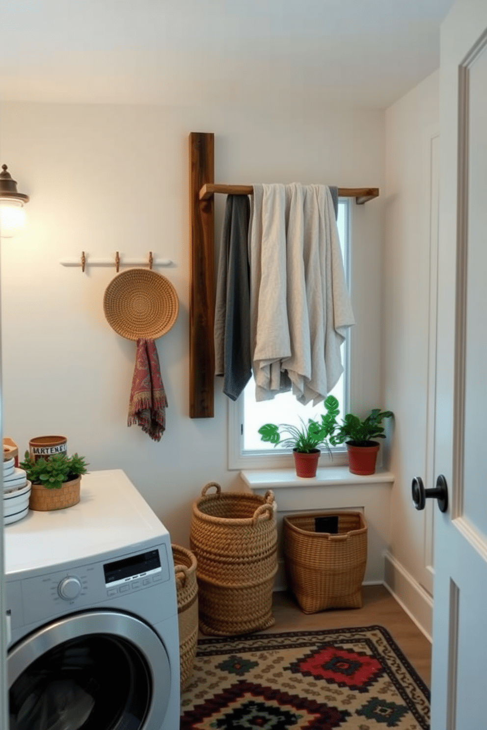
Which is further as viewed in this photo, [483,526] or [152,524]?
[152,524]

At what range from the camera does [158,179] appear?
9.75 feet

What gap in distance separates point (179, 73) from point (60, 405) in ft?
4.86

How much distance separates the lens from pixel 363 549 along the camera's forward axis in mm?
2941

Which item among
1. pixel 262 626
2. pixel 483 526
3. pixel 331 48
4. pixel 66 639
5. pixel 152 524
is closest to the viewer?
pixel 483 526

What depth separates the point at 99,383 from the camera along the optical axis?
2980mm

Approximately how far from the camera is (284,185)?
2.94 metres

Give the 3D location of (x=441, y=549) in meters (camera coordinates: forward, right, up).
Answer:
(1.33, 0.40, -0.37)

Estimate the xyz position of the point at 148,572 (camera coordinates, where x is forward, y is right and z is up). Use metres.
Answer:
(1.82, -0.26, -0.57)

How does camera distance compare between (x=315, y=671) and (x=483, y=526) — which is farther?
(x=315, y=671)

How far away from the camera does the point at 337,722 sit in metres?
2.15

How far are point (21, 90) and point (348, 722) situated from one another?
2.67 meters

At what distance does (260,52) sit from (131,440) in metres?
1.70

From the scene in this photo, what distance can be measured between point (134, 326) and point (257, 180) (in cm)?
88

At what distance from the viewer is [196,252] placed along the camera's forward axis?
2.96m

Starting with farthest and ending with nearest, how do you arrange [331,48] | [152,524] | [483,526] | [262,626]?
1. [262,626]
2. [331,48]
3. [152,524]
4. [483,526]

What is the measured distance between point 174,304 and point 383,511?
139cm

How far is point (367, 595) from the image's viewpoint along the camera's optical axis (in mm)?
3092

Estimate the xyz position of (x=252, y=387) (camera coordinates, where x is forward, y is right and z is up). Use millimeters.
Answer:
(3154, 43, -109)

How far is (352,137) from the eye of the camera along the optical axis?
3.11 metres

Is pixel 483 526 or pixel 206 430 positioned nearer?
pixel 483 526

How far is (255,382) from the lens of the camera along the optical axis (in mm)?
2957

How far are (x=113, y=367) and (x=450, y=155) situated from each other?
2042 millimetres
